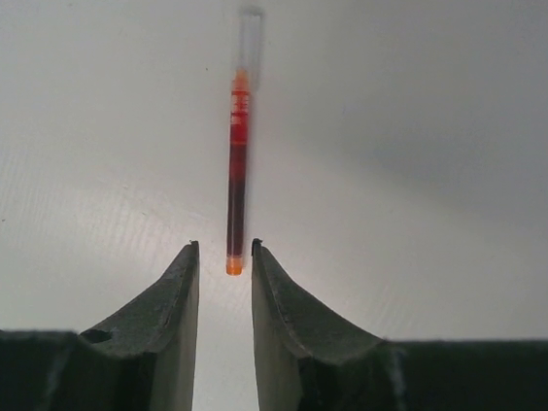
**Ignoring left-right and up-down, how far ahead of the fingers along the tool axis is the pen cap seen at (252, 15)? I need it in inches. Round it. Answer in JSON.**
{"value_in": 5}

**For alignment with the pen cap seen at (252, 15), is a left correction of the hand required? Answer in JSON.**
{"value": false}

